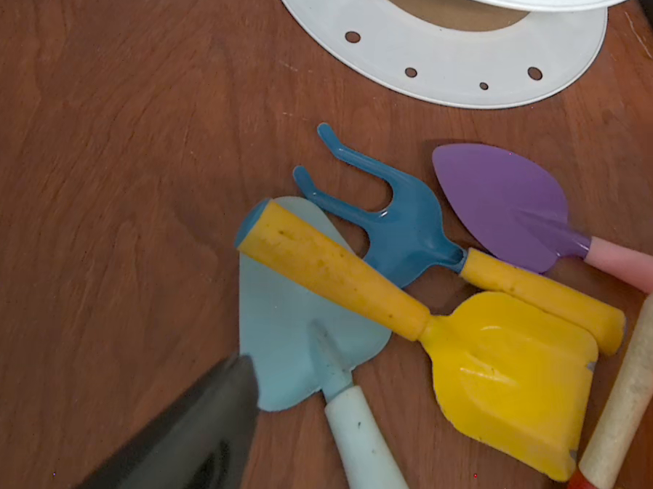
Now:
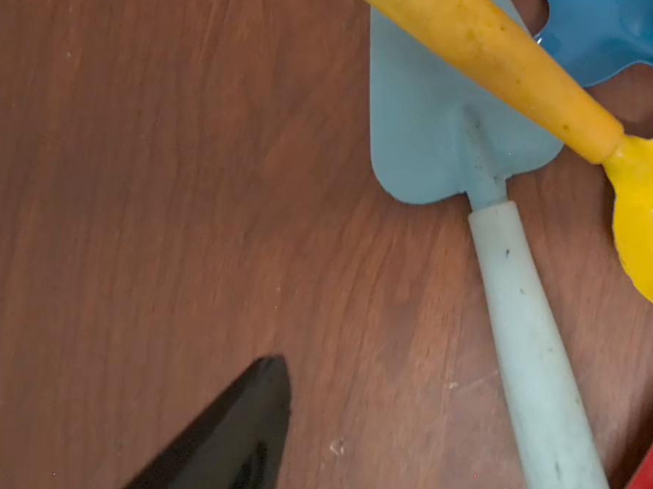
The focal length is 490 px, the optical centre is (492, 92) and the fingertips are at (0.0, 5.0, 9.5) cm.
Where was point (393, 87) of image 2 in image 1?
[257, 318]
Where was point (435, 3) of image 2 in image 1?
[295, 245]
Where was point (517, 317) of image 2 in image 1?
[370, 473]
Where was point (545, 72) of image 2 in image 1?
[373, 280]
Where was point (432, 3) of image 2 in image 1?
[293, 246]
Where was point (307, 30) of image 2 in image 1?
[178, 288]
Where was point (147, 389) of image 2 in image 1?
out of view
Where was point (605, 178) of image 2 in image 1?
[422, 350]
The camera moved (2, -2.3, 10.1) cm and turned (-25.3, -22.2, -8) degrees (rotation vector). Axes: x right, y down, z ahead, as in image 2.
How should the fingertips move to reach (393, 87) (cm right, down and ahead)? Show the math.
Same point in image 1: (257, 318)
Lens distortion: small
Corrected for the turn = (257, 318) rotated by (25.3, 22.2, 8) degrees = (464, 60)
Disparity in x = 464 - 393 = 71 px
Pixels from centre = 464 - 492 = -28 px
Depth = (focal length * move right - pixels from centre * move ahead) / disparity = (490 * 2 - (-28) * 10.1) / 71 = (980 - (-282.8)) / 71 = 1262.8 / 71 = 17.8 cm
Right of the camera = (x - centre x) * depth / focal length = (393 - 492) * 17.8 / 490 = -3.6 cm
Down from the camera = (y - centre y) * depth / focal length = (87 - 92) * 17.8 / 490 = -0.2 cm
From the fingertips = (right, down, depth) - fingertips = (-3.6, -0.2, 17.8) - (0.0, 5.0, 9.5) = (-3.6, -5.2, 8.3) cm
Between the fingers? no
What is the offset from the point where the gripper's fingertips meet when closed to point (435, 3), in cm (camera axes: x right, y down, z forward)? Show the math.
Same point in image 1: (295, 245)
Lens distortion: small
Corrected for the turn = (295, 245) rotated by (25.3, 22.2, 8) degrees = (497, 5)
Disparity in x = 497 - 435 = 62 px
Pixels from centre = 497 - 492 = 5 px
Depth = (focal length * move right - pixels from centre * move ahead) / disparity = (490 * 2 - 5 * 10.1) / 62 = (980 - 50.5) / 62 = 929.5 / 62 = 15.0 cm
Right of the camera = (x - centre x) * depth / focal length = (435 - 492) * 15.0 / 490 = -1.7 cm
Down from the camera = (y - centre y) * depth / focal length = (3 - 92) * 15.0 / 490 = -2.7 cm
From the fingertips = (right, down, depth) - fingertips = (-1.7, -2.7, 15.0) - (0.0, 5.0, 9.5) = (-1.7, -7.7, 5.5) cm
Between the fingers? no
